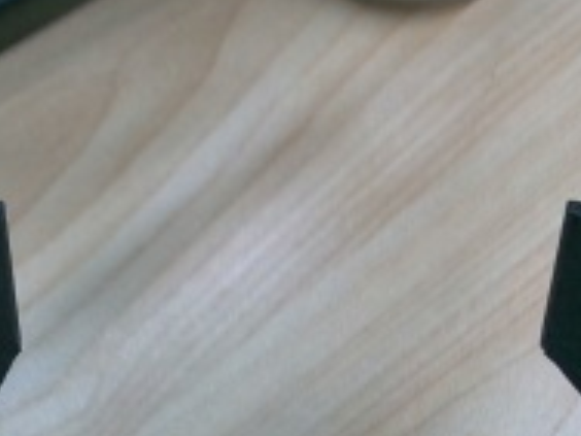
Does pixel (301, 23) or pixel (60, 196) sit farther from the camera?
pixel (301, 23)
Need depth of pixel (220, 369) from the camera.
16.5 centimetres
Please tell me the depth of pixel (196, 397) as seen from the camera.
16.1 centimetres
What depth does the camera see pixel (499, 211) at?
19.1 centimetres
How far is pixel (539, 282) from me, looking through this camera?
18.0 centimetres
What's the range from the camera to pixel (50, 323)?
17.0 centimetres
